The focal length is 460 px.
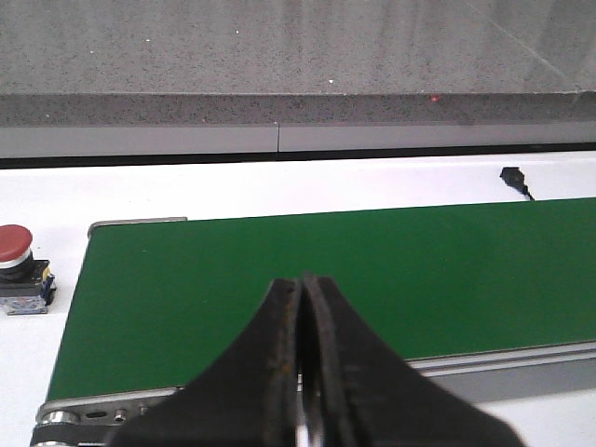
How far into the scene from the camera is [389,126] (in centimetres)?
58.7

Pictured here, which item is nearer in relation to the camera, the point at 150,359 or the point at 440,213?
the point at 150,359

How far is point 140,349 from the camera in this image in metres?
0.299

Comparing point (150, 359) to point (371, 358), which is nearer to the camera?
point (371, 358)

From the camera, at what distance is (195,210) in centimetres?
50.7

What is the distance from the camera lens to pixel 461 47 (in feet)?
2.210

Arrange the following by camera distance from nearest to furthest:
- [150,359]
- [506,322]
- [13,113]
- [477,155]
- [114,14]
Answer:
1. [150,359]
2. [506,322]
3. [13,113]
4. [477,155]
5. [114,14]

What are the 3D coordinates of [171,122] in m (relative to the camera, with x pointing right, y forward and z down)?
(-0.148, 0.535, -0.094)

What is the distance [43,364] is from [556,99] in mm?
623

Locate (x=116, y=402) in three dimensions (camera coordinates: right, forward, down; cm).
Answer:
(-10.7, 27.1, 11.8)

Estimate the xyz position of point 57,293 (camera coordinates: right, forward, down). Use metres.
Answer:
(-0.216, 0.412, 0.081)

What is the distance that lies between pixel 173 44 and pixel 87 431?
498 mm

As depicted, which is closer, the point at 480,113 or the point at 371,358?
the point at 371,358

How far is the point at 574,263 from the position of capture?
1.251 feet

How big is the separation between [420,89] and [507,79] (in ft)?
0.419

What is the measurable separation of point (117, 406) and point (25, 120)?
1.226 ft

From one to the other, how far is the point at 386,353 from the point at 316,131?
51.4 cm

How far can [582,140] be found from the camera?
65.1 centimetres

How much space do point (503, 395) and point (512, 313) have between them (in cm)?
6.8

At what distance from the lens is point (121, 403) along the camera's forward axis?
273 millimetres

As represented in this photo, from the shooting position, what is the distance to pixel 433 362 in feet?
1.006

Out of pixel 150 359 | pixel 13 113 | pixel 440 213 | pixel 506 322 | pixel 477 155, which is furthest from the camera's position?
pixel 477 155

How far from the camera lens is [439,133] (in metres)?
0.607
